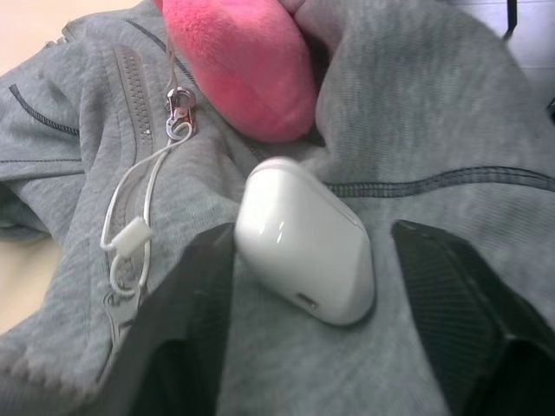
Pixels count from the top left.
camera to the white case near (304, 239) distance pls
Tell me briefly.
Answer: The range from the camera to the white case near (304, 239) is 3.7 in.
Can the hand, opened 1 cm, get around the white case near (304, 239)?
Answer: no
